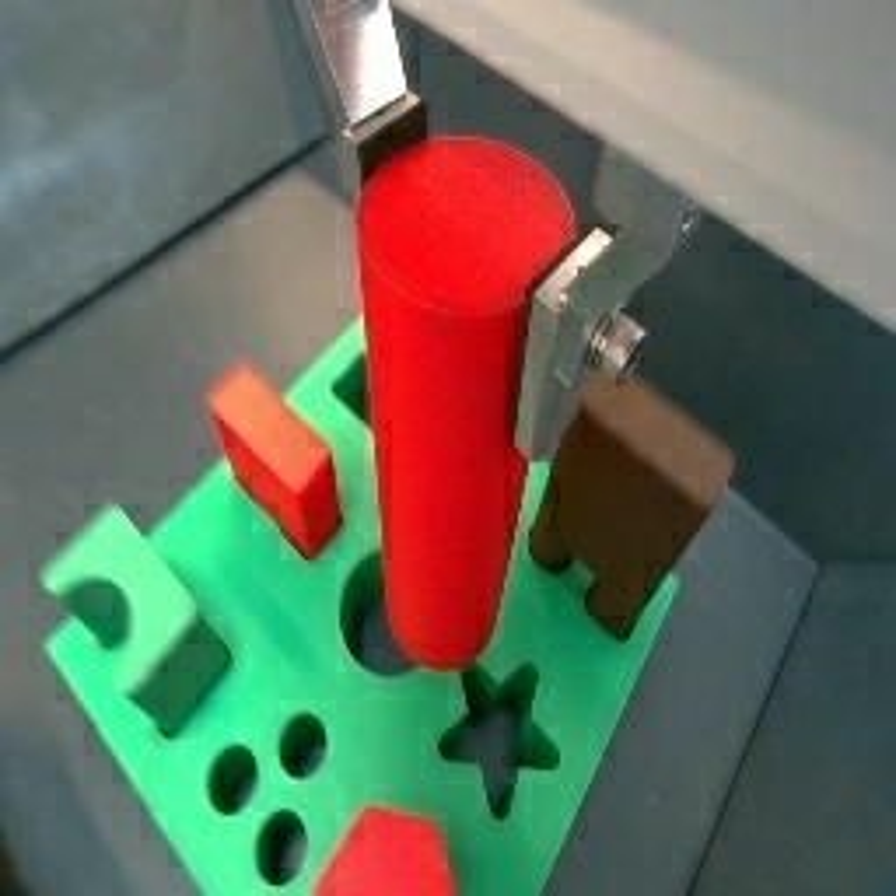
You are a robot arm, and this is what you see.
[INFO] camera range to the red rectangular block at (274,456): 0.255 m
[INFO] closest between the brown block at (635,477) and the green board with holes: the brown block
